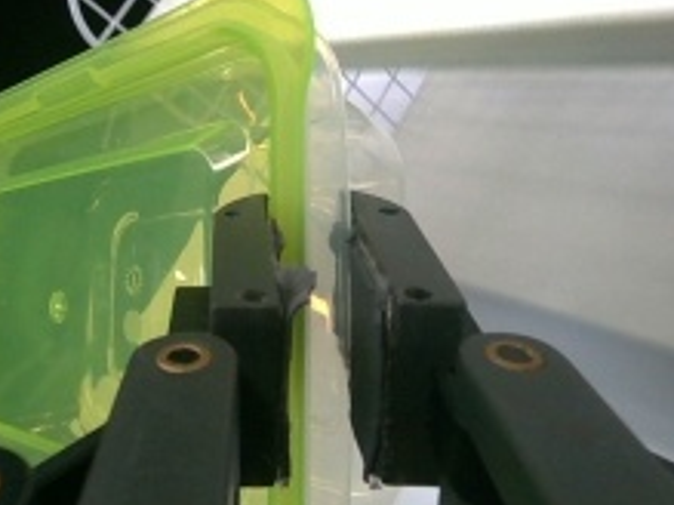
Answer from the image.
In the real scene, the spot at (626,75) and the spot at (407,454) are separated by 34.3 cm, point to point.
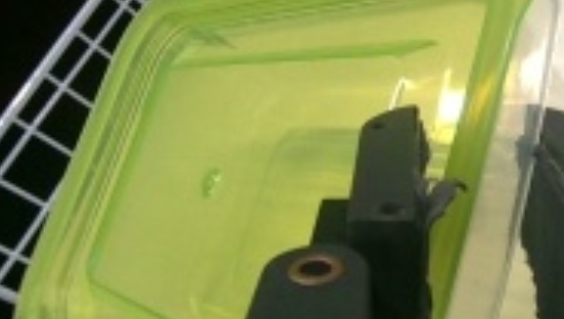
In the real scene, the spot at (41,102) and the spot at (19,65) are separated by 6.7 cm, point to point.
